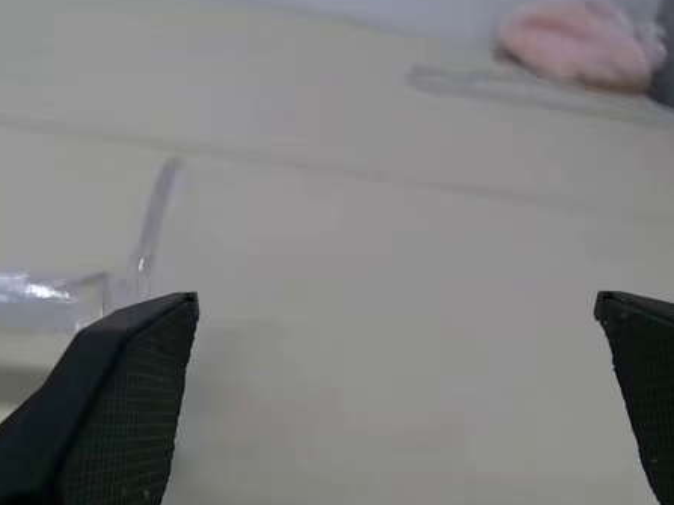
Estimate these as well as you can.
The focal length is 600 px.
Q: What's the depth of the surface at (668, 451) in this frame?
(A) 3.2 in
(B) 1.9 in
(C) 1.1 in
(D) 5.5 in
A: (A) 3.2 in
Q: distance from camera to the surface at (160, 168)?
(A) 11.1 in
(B) 7.1 in
(C) 17.2 in
(D) 4.6 in
A: (A) 11.1 in
Q: From where the camera stands, is the surface at (507, 80) or the surface at (12, 296) closer?
(A) the surface at (507, 80)
(B) the surface at (12, 296)
A: (B) the surface at (12, 296)
Q: Could you estimate how far the surface at (618, 329) is from the camera?
(A) 30.6 in
(B) 3.8 in
(C) 7.6 in
(D) 15.3 in
A: (B) 3.8 in
Q: Kindly provide the distance between the surface at (507, 80) and the surface at (611, 48).
(A) 20.3 in
(B) 2.5 in
(C) 10.1 in
(D) 5.1 in
A: (D) 5.1 in
